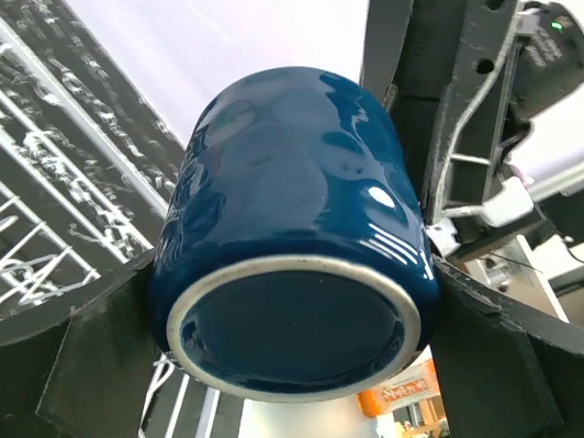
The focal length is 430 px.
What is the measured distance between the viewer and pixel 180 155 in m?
0.68

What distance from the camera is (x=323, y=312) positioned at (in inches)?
4.31

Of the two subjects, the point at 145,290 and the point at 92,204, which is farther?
the point at 92,204

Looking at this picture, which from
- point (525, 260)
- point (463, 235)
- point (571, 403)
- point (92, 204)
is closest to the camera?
point (571, 403)

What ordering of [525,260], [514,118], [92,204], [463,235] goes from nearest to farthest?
[514,118], [92,204], [463,235], [525,260]

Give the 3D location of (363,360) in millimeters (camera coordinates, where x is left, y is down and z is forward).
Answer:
(-20, 40, 122)

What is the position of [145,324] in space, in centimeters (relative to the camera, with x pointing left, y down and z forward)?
(4.0, 2.9, 11.9)

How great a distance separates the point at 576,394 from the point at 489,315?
3.0cm

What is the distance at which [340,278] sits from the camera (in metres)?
0.10

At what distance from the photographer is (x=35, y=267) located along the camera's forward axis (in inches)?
14.53

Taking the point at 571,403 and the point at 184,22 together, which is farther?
the point at 184,22

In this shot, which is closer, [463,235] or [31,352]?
[31,352]

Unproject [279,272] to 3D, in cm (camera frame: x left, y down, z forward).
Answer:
(0.3, 1.2, 10.0)

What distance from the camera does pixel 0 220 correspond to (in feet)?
1.18

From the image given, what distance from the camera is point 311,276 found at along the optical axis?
10.1 centimetres

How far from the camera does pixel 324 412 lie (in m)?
0.68

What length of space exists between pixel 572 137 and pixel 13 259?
0.86 metres

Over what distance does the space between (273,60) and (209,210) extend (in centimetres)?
65.2

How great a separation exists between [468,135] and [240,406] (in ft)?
1.43

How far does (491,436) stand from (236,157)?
91 millimetres

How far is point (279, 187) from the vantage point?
10.6 cm

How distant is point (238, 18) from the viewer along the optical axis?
67.3 cm

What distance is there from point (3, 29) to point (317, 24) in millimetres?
478
